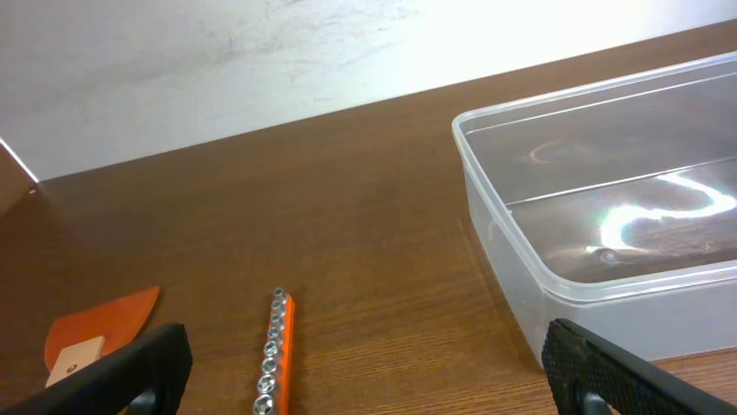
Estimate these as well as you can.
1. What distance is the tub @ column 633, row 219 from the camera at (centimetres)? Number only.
30.9
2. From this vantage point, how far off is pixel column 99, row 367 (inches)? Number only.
2.7
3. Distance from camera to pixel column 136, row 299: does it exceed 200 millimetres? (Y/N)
Y.
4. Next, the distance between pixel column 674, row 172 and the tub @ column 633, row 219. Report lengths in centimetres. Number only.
7.5
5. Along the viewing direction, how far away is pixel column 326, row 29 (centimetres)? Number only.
55.4
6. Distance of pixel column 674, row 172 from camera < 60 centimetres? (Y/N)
Y.
